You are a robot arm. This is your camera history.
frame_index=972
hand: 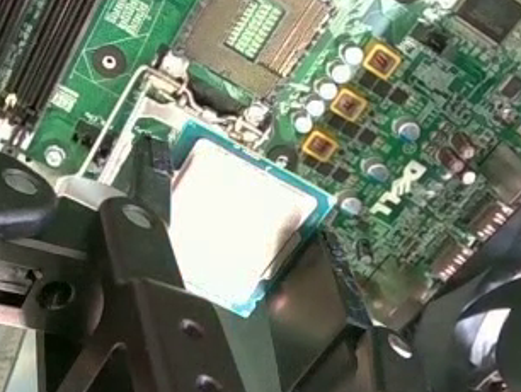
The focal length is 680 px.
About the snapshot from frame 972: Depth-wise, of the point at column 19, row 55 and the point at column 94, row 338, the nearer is the point at column 94, row 338.
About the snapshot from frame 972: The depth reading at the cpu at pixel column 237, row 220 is 0.15 meters.
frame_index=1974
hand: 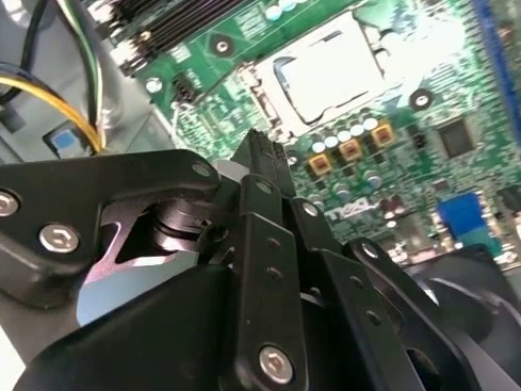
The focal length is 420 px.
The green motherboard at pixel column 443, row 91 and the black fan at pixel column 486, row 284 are 0.10 meters apart.
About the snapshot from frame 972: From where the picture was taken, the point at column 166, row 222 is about 0.12 meters away.
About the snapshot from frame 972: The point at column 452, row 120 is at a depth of 0.27 meters.
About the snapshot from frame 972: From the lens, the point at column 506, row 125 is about 0.27 meters away.
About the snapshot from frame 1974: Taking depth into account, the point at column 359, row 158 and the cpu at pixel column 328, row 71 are 0.06 meters apart.
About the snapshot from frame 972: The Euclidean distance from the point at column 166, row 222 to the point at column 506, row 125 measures 0.19 meters.
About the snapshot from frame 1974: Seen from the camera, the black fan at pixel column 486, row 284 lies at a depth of 0.20 meters.
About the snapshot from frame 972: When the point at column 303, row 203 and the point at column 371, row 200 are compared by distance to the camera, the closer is the point at column 303, row 203.
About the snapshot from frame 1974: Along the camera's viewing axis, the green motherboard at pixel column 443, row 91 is 0.22 meters out.
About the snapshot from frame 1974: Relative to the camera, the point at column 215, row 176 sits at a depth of 0.12 meters.
